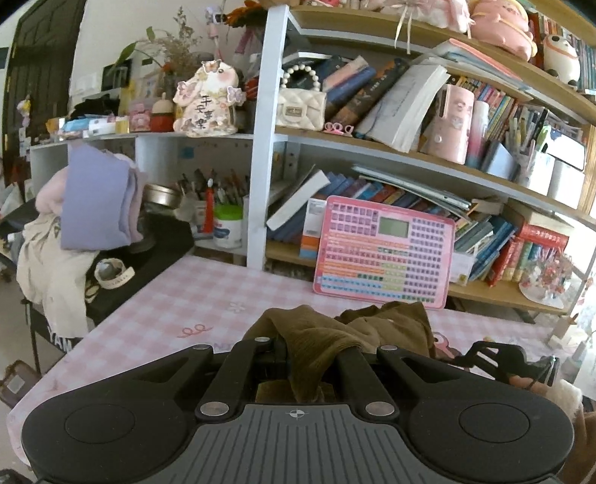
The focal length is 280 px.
In the real scene, the surface at (257,18) and the surface at (91,130) are separated by 24.5 in, point to point.
Seen from the camera, the surface at (91,130) lies at a depth of 27.3 in.
The distance of the surface at (303,64) from the surface at (154,325) is about 23.4 in.
A straight line from the surface at (218,207) to the surface at (534,241) would be 35.6 in long.
Relative to the camera, the surface at (302,80) sits at a depth of 21.3 in.
